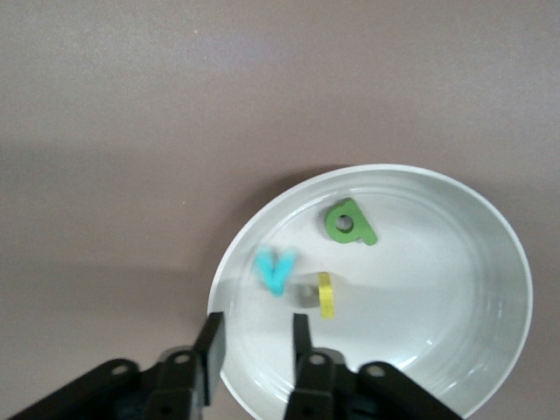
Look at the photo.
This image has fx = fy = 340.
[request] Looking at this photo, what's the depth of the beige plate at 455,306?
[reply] 22.5 cm
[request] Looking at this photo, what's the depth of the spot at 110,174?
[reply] 20.7 cm
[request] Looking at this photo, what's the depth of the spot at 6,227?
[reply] 21.5 cm
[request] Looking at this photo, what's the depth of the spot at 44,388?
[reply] 24.7 cm
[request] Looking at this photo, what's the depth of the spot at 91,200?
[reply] 21.1 cm
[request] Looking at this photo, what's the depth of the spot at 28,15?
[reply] 18.4 cm
